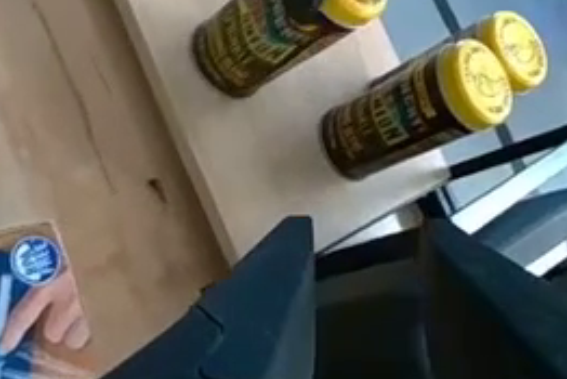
The real-world width of the yellow-lidded jar near <444, 100> is close to 4cm.
The depth of the yellow-lidded jar near <444, 100> is 36cm.
The physical length of the yellow-lidded jar near <444, 100> comes to roughly 11cm.
